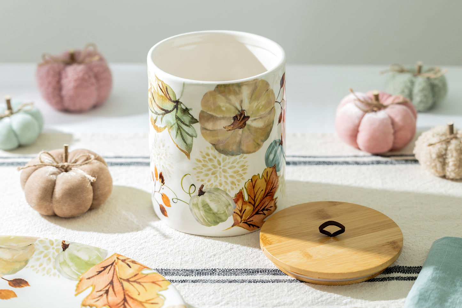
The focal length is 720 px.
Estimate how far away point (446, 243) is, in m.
0.594
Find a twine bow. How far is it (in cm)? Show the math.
Pixel: (63, 164)
Edges: (18, 167), (92, 161)
Span in pixels = sqrt((92 - 18)^2 + (167 - 161)^2) = 74 px
Physical span ≈ 6.7 cm
Depth = focal length * physical span / span in pixels = 720 * 6.7 / 74 = 65.2 cm
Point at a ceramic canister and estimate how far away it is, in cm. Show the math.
Pixel: (216, 130)
Edges: (216, 31), (216, 235)
Span in pixels = 235 - 31 = 204 px
Physical span ≈ 16.9 cm
Depth = focal length * physical span / span in pixels = 720 * 16.9 / 204 = 59.6 cm
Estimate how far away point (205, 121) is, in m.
0.569
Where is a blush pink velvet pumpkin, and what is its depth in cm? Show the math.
Pixel: (376, 122)
Edges: (335, 119), (415, 125)
Span in pixels = sqrt((415 - 335)^2 + (125 - 119)^2) = 80 px
Physical span ≈ 8.2 cm
Depth = focal length * physical span / span in pixels = 720 * 8.2 / 80 = 73.8 cm
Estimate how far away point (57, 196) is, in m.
0.628
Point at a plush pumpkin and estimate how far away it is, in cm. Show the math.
Pixel: (66, 181)
Edges: (20, 184), (111, 179)
Span in pixels = sqrt((111 - 20)^2 + (184 - 179)^2) = 91 px
Physical span ≈ 8.0 cm
Depth = focal length * physical span / span in pixels = 720 * 8.0 / 91 = 63.3 cm
